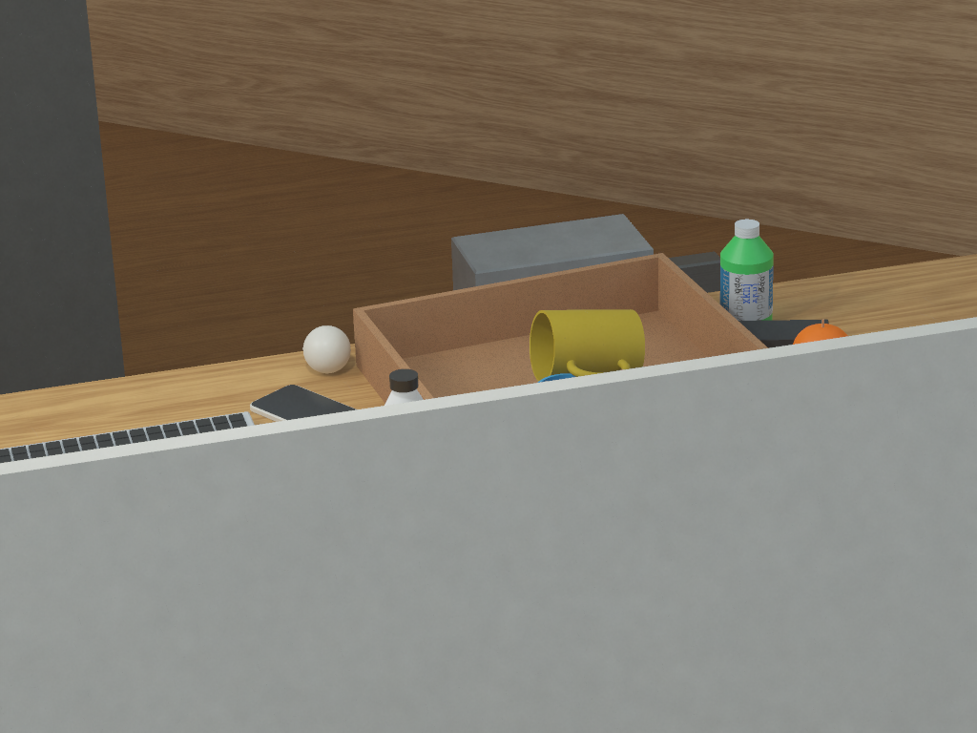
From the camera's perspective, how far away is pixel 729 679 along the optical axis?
2.382 metres

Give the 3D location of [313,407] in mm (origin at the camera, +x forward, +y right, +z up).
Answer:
(3055, -202, -47)

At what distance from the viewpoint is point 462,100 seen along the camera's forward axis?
615.1cm

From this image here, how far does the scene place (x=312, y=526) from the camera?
7.229 ft

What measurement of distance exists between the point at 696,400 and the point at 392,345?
3.150 feet

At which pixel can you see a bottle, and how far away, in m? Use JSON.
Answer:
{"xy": [747, 274], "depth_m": 3.182}

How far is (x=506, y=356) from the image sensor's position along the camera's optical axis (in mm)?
3172

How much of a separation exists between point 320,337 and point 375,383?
0.088 m

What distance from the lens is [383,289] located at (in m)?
5.671

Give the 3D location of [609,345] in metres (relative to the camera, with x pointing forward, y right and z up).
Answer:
(2.954, 0.135, 0.023)

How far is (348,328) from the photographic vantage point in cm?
549.8

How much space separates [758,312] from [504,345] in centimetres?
31.0

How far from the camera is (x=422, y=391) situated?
2931 mm

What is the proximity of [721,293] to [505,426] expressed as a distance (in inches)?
41.37

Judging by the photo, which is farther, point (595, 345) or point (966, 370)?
point (595, 345)

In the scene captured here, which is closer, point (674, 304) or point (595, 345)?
point (595, 345)

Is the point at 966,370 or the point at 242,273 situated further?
the point at 242,273

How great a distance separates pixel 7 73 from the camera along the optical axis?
3.781m
